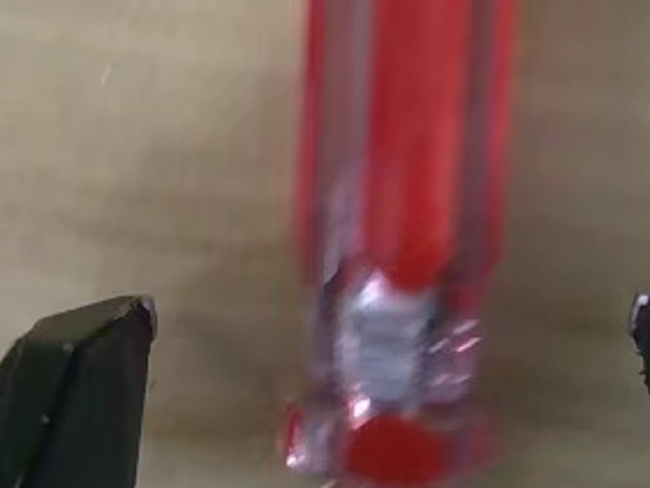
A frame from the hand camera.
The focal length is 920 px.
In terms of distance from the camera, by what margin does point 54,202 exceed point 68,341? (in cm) 3.2 cm
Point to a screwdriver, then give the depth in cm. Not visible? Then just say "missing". 403,107, 9.5 cm
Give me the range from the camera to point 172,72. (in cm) 11.4 cm
